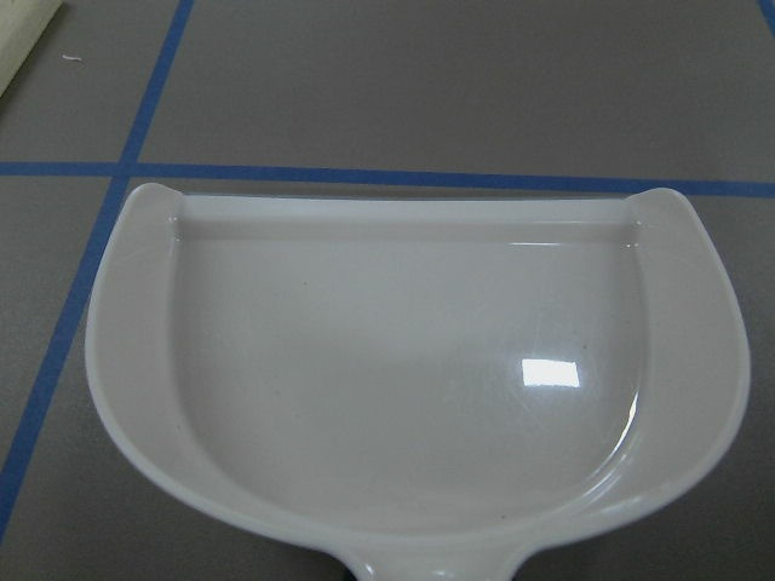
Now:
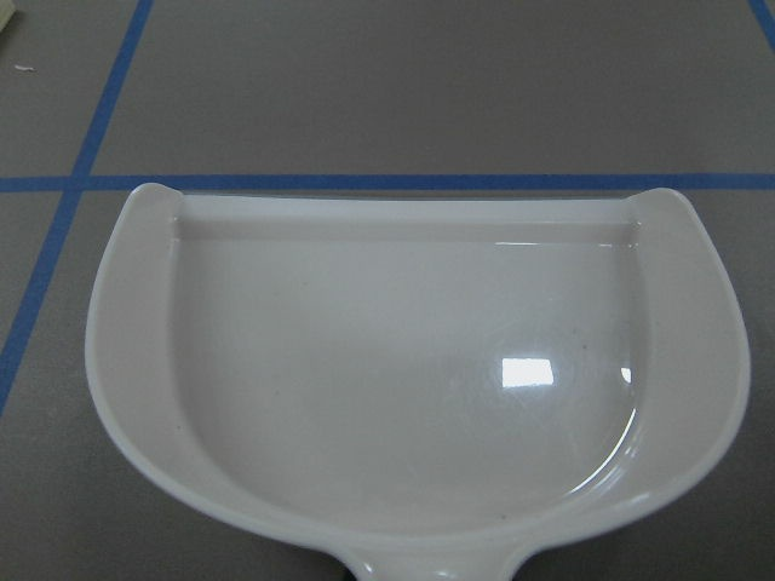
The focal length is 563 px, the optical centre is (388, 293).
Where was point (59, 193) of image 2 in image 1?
[109, 178]
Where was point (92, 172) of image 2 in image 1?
[139, 160]
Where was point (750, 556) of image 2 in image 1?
[754, 536]
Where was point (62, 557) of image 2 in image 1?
[116, 516]
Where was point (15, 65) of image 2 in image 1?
[63, 56]
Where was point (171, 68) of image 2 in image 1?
[213, 63]
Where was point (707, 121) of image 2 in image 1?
[725, 131]
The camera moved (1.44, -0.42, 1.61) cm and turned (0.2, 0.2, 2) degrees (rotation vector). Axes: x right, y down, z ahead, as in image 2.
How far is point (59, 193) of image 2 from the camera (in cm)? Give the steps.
Same point in image 1: (109, 178)
Lens distortion: small
Without the rotation = (109, 178) rotated by (-0.2, -0.2, -2) degrees = (103, 190)
Disparity in x = 103 − 59 = 44 px
Pixels from centre = 103 − 388 = -285 px
Depth = (focal length × move right − pixels from centre × move ahead) ÷ disparity = (563 × 1.44 − (-285) × 1.61) ÷ 44 = (810.72 − (-458.85)) ÷ 44 = 1269.57 ÷ 44 = 28.9 cm
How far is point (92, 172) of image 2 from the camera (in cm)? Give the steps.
Same point in image 1: (139, 160)
Lens distortion: small
Without the rotation = (139, 160) rotated by (-0.2, -0.2, -2) degrees = (132, 171)
Disparity in x = 132 − 92 = 40 px
Pixels from centre = 132 − 388 = -256 px
Depth = (focal length × move right − pixels from centre × move ahead) ÷ disparity = (563 × 1.44 − (-256) × 1.61) ÷ 40 = (810.72 − (-412.16)) ÷ 40 = 1222.88 ÷ 40 = 30.6 cm
